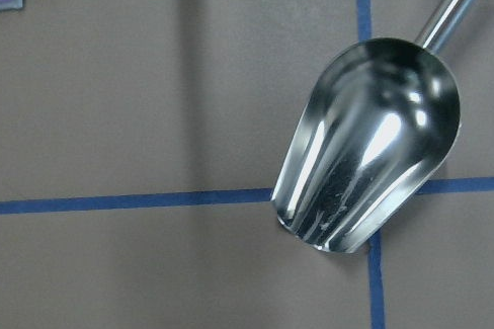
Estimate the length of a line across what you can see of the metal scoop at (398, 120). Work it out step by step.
Real size ≈ 9.6 cm
Endpoints: (315, 84), (452, 144)
Size in the image = √((452 − 315)² + (144 − 84)²) = 150 px
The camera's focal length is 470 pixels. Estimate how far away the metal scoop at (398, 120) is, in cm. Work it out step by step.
Distance = focal length × real size / size in the image = 470 × 9.6 / 150 = 30.1 cm
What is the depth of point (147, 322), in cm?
35.2
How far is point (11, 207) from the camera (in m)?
0.36
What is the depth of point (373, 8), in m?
0.34
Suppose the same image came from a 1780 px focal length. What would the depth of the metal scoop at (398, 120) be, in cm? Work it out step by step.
Distance = focal length × real size / size in the image = 1780 × 9.6 / 150 = 113.9 cm
